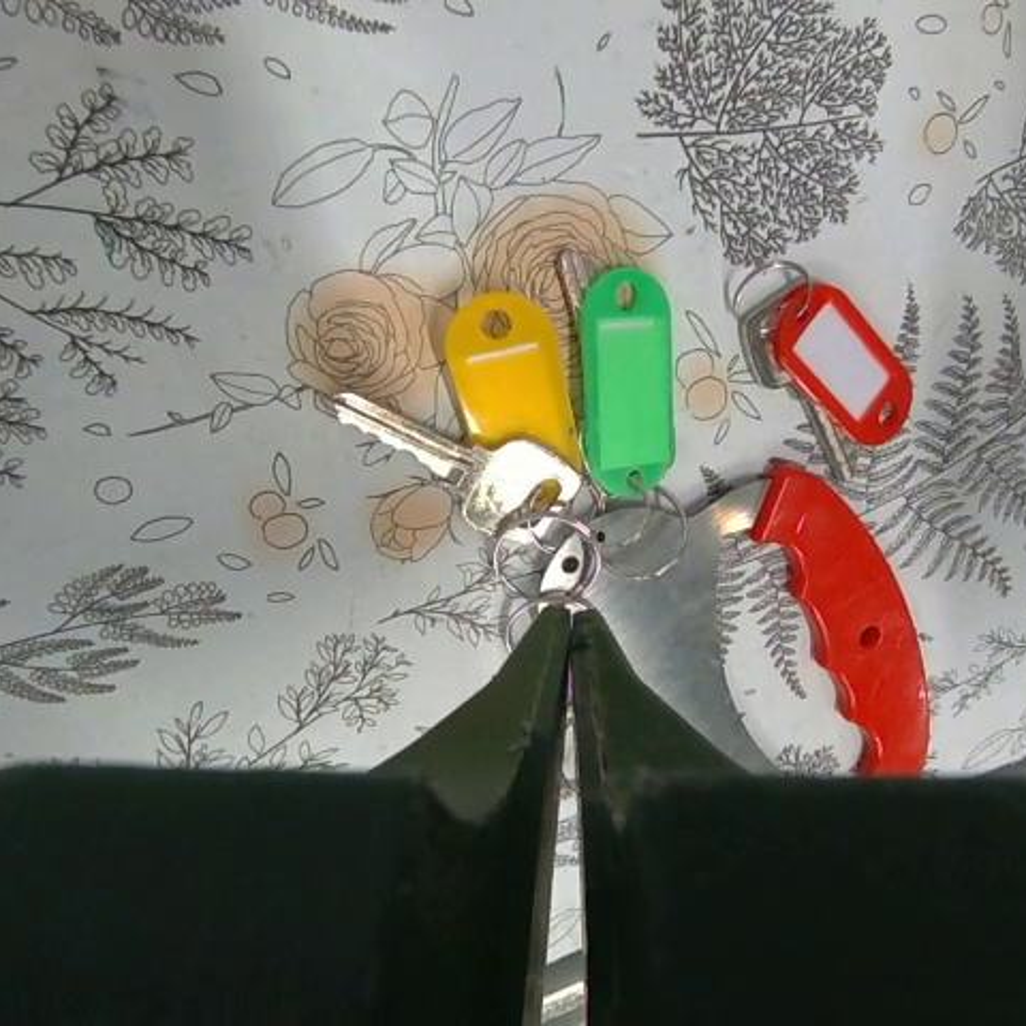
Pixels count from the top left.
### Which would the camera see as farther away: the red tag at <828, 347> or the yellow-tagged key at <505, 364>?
the red tag

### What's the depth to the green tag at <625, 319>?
17.4 cm

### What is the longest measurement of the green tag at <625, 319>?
4.9 cm

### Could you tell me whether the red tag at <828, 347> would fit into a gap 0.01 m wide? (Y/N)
N

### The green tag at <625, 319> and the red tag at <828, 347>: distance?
5.3 cm

